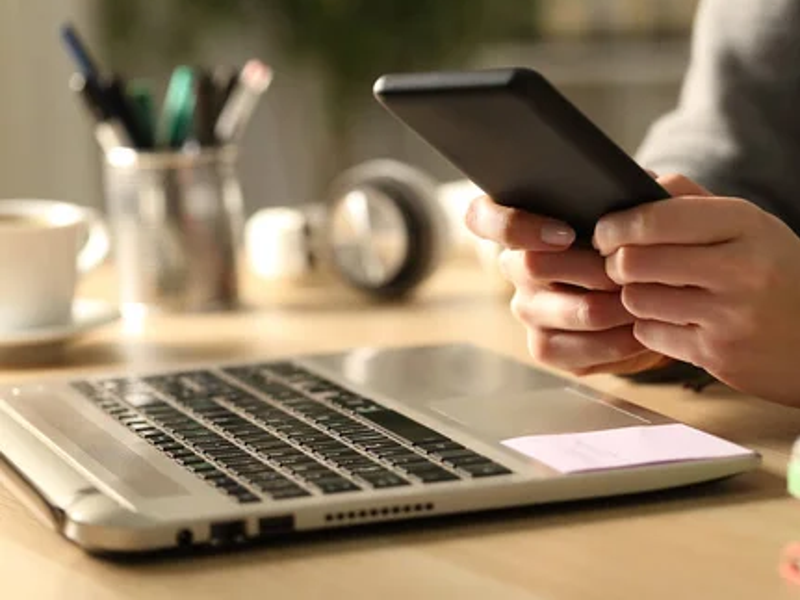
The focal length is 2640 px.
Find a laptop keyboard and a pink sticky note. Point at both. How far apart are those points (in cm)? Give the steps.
Laptop keyboard: at (281, 433), depth ≈ 118.6 cm
Pink sticky note: at (622, 448), depth ≈ 114.9 cm
Gap in the image plane ≈ 15.2 cm
Depth gap = 118.6 - 114.9 = 3.7 cm
Distance = sqrt(gap in the image plane^2 + depth gap^2) = sqrt(15.2^2 + 3.7^2) = 15.6 cm
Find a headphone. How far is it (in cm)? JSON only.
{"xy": [357, 231], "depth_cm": 171.2}
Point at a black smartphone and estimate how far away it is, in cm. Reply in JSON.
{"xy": [520, 143], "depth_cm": 115.2}
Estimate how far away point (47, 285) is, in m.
1.534
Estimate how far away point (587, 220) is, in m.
1.224
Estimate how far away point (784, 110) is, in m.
1.604
